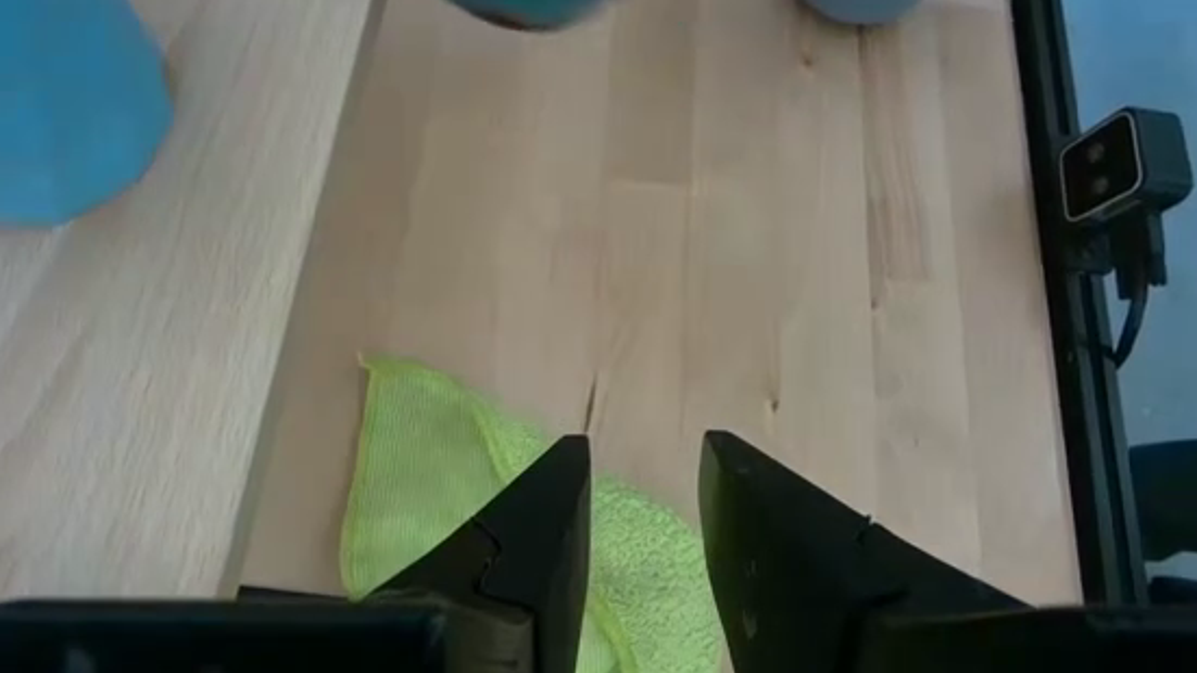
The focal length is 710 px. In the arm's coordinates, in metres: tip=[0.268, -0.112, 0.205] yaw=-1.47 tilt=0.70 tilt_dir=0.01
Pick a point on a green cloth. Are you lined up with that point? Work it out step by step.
Green cloth: pixel (446, 450)
Going straight down, the gripper lands at: (568, 558)
Error right in the picture: about -0.056 m
Error up in the picture: about 0.046 m
Picture right, in the arm's axes = (cos(yaw), sin(yaw)) = (cos(-1.47), sin(-1.47)) = (0.101, -0.995)
Picture up, in the arm's axes = (-sin(yaw), cos(yaw)) = (0.995, 0.101)
Move = error right * picture right + error up * picture up = -0.056 * (0.101, -0.995) + 0.046 * (0.995, 0.101) = (0.040, 0.060) m
Target = tip + move = (0.268, -0.112) + (0.040, 0.060) = (0.308, -0.052) m
Distance to move = sqrt(0.040^2 + 0.060^2) = 0.072 m
Lined up (within 0.02 m)? 0.072 >= 0.02, so no
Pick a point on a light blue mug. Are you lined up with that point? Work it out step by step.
Light blue mug: pixel (24, 111)
Going straight down, the gripper lands at: (568, 558)
Error right in the picture: about -0.132 m
Error up in the picture: about 0.082 m
Picture right, in the arm's axes = (cos(yaw), sin(yaw)) = (cos(-1.47), sin(-1.47)) = (0.101, -0.995)
Picture up, in the arm's axes = (-sin(yaw), cos(yaw)) = (0.995, 0.101)
Move = error right * picture right + error up * picture up = -0.132 * (0.101, -0.995) + 0.082 * (0.995, 0.101) = (0.068, 0.140) m
Target = tip + move = (0.268, -0.112) + (0.068, 0.140) = (0.336, 0.028) m
Distance to move = sqrt(0.068^2 + 0.140^2) = 0.156 m
Lined up (within 0.02 m)? 0.156 >= 0.02, so no
